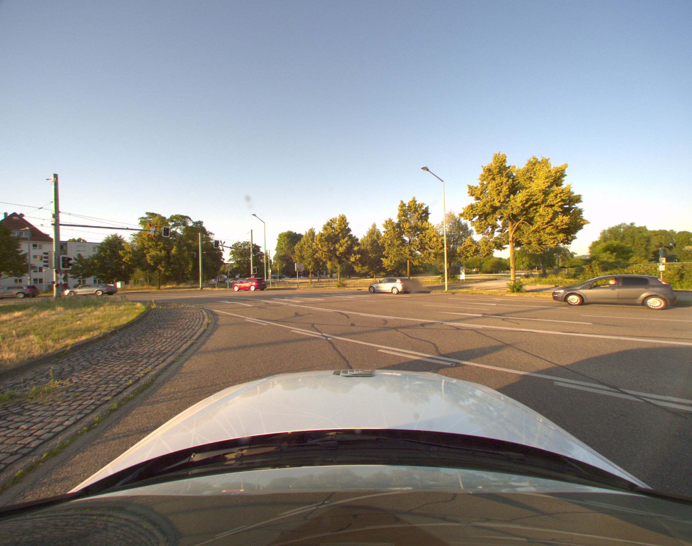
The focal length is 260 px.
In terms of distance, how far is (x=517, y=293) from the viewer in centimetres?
1840

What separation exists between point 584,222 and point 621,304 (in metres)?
7.36

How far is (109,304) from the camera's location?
1307 centimetres

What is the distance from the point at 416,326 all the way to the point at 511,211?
1445 cm

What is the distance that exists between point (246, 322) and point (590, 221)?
72.0 feet

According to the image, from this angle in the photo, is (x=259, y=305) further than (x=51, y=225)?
No

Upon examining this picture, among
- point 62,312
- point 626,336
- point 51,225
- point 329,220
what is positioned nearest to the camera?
point 626,336

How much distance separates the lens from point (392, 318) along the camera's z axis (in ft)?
29.6

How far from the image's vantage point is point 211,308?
13.0 m

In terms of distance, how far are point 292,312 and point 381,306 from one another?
14.6 ft

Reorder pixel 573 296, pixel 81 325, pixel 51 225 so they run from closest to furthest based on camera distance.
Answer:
pixel 81 325, pixel 573 296, pixel 51 225

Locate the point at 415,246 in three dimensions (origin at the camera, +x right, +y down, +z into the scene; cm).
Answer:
(625, -239, 2517)

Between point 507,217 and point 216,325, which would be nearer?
point 216,325

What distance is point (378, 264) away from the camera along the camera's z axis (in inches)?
1504

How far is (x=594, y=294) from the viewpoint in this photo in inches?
471

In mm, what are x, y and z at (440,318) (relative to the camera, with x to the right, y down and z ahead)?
(3120, 1617, 9044)

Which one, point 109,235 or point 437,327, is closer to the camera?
point 437,327

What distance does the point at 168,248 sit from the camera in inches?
1550

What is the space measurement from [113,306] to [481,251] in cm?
2327

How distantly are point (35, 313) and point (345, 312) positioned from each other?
12.3 metres

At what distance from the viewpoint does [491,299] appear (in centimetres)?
1554

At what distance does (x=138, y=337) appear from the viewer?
6.31 m

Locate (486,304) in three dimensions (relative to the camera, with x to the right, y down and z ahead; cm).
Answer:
(695, 165, 1330)
